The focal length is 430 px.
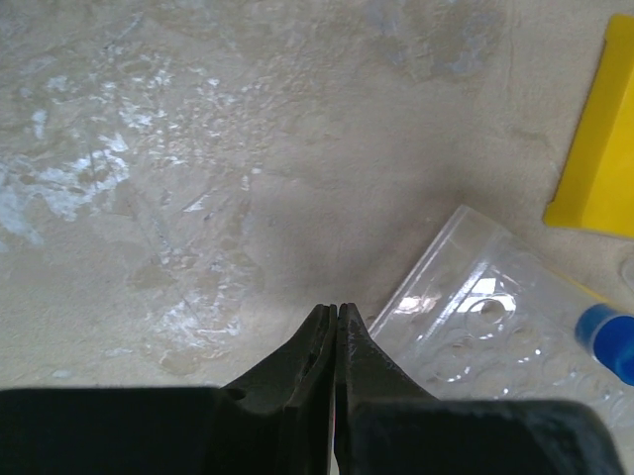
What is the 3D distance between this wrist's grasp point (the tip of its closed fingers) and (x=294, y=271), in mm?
26

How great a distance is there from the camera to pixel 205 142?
0.493 ft

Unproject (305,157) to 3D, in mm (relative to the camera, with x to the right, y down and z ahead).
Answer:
(-4, -28, 153)

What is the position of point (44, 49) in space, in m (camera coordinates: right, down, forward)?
(-0.084, -0.058, 0.141)

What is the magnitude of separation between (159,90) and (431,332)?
134 mm

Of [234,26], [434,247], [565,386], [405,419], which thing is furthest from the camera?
[565,386]

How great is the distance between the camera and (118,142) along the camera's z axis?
149 millimetres

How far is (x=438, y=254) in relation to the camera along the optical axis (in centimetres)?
16.4

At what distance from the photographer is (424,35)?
143 millimetres

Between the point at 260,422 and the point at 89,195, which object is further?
the point at 89,195

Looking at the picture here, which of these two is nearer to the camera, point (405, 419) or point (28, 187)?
point (405, 419)

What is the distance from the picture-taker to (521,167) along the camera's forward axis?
157mm

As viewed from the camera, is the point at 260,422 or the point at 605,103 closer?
the point at 260,422

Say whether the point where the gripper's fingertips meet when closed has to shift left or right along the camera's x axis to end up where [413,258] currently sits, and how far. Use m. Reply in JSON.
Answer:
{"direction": "right", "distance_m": 0.030}

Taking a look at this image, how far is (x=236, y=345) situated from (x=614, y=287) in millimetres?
163

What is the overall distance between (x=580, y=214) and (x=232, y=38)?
13.7 centimetres

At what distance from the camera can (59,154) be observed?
0.15 m

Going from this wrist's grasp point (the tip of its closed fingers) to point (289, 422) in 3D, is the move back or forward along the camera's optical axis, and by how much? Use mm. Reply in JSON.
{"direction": "back", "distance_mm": 99}

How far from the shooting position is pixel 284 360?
93 mm

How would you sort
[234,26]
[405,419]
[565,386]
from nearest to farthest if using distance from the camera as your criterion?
[405,419] → [234,26] → [565,386]

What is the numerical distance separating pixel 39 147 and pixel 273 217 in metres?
0.08

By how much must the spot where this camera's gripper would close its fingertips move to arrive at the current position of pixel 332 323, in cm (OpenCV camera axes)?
(-0.3, -0.1, -2.6)

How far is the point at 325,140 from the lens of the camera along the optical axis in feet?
0.50

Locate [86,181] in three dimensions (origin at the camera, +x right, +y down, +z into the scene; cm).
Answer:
(-7.7, -1.9, 15.2)

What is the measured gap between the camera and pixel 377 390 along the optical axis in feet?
0.25

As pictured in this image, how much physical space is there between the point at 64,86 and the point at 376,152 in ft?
0.34

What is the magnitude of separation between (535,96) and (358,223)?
0.08 m
